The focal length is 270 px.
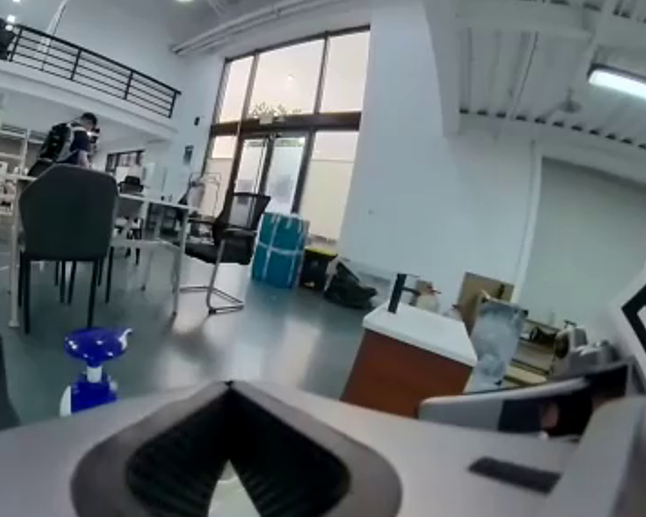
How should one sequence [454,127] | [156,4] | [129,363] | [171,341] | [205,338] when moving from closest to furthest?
1. [129,363]
2. [171,341]
3. [205,338]
4. [454,127]
5. [156,4]

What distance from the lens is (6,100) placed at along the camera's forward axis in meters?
2.014

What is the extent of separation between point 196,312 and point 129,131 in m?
4.816

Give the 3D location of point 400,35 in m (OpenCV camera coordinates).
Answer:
(1.271, -2.984, 3.284)

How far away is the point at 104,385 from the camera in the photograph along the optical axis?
118mm

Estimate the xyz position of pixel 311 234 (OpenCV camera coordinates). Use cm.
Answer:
(-16.2, -34.1, 402.5)

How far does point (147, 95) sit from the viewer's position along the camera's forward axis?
4.107 metres

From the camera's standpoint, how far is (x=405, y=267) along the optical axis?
3.355 metres

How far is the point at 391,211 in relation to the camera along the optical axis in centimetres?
341.2

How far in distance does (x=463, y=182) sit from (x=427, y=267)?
1.047 m

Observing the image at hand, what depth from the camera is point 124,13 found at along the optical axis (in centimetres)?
306.7

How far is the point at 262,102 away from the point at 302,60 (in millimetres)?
999

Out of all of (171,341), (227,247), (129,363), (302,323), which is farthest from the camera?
(302,323)

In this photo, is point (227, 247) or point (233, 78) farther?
point (233, 78)

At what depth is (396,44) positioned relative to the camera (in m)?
3.311

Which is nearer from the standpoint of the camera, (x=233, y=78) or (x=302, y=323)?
(x=302, y=323)

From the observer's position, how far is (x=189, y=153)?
4601mm

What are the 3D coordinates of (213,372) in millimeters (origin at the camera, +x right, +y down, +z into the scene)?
(-469, 532, 1124)

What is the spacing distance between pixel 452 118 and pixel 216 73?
14.217ft

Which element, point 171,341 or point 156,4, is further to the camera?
point 156,4

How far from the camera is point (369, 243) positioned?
3486 millimetres

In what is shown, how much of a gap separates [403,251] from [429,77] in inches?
86.90

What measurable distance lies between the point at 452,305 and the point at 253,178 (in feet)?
11.303
